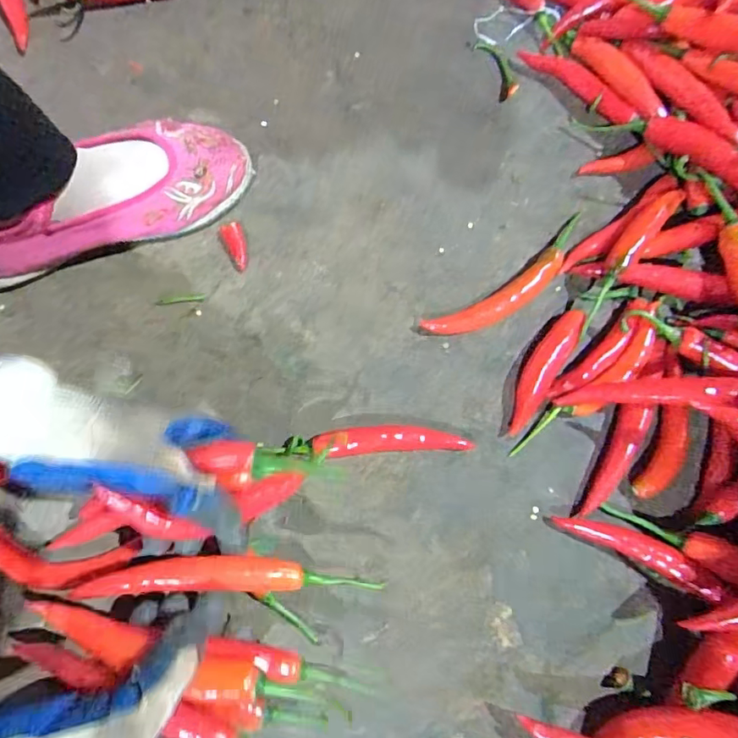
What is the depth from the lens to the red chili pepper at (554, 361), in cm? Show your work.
Edges: (606, 271), (508, 435)
Physical size across the view: about 14.0 cm
Size in the image = sqrt((606 - 508)^2 + (435 - 271)^2) = 191 px
Focal length: about 520 px
Distance = focal length * physical size / size in the image = 520 * 14.0 / 191 = 38.1 cm
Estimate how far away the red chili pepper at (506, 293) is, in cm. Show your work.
Edges: (417, 329), (577, 218)
Physical size across the view: about 14.9 cm
Size in the image = sqrt((577 - 417)^2 + (329 - 218)^2) = 195 px
Distance = focal length * physical size / size in the image = 520 * 14.9 / 195 = 39.7 cm
